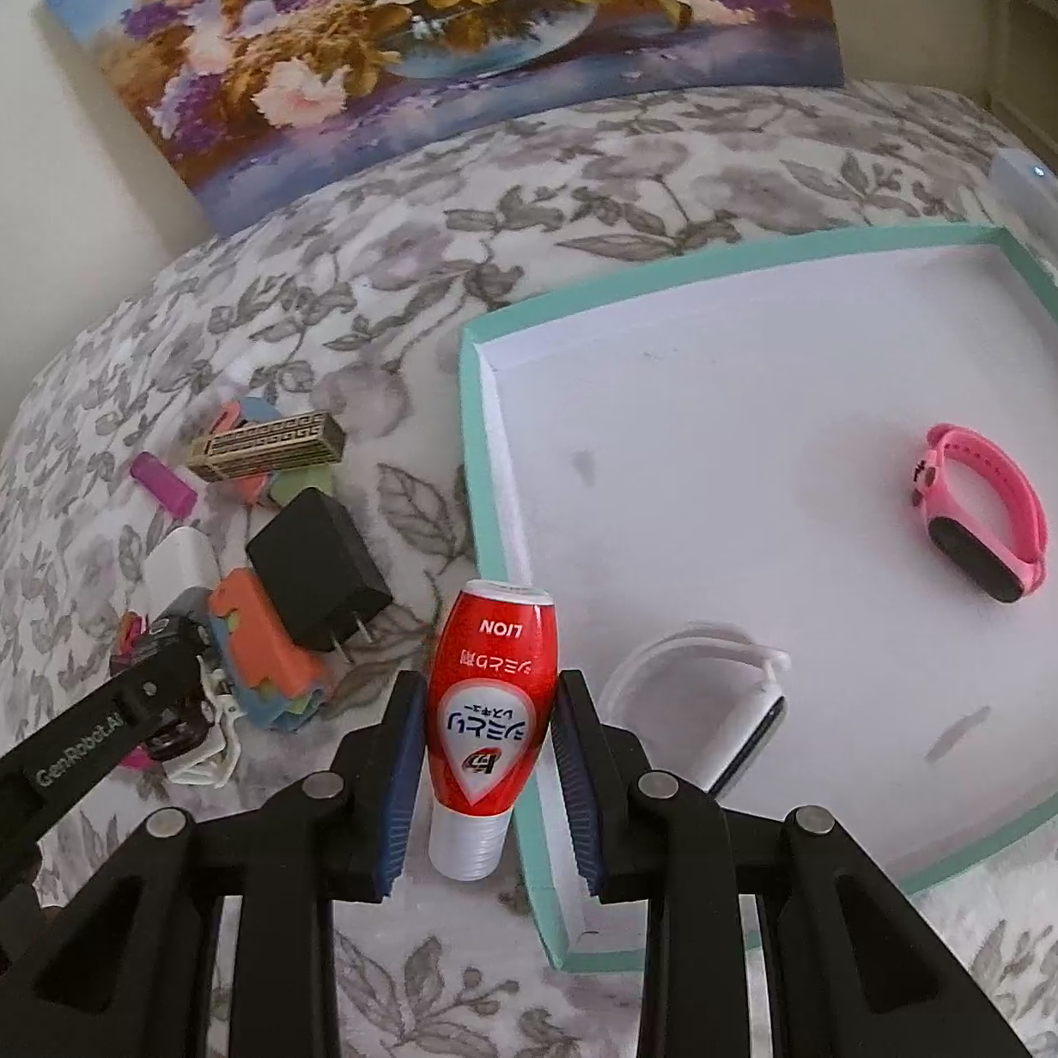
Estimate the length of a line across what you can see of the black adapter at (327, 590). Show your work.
True size ≈ 5.8 cm
Edge pixels: (283, 508), (352, 635)
Size in the image = √((352 − 283)² + (635 − 508)²) = 145 px
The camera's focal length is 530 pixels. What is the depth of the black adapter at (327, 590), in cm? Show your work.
Depth = focal length × true size ÷ size in the image = 530 × 5.8 ÷ 145 = 21.2 cm
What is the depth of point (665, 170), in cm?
24.1
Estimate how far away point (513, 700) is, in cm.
10.6
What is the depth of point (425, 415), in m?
0.232
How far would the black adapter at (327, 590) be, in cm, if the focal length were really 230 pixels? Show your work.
Depth = focal length × true size ÷ size in the image = 230 × 5.8 ÷ 145 = 9.2 cm
